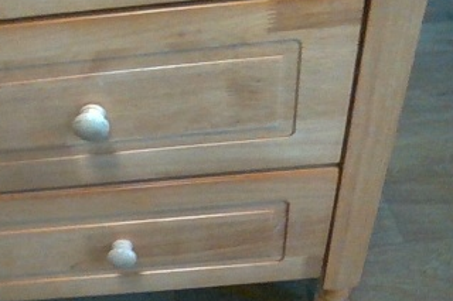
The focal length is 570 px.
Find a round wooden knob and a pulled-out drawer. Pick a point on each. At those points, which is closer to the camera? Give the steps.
Round wooden knob: pixel (92, 123), depth ≈ 38.9 cm
Pulled-out drawer: pixel (249, 226), depth ≈ 49.3 cm
Comparison: 38.9 < 49.3
Closer: round wooden knob
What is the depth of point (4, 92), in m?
0.390
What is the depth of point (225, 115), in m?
0.407
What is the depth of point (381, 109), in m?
0.406
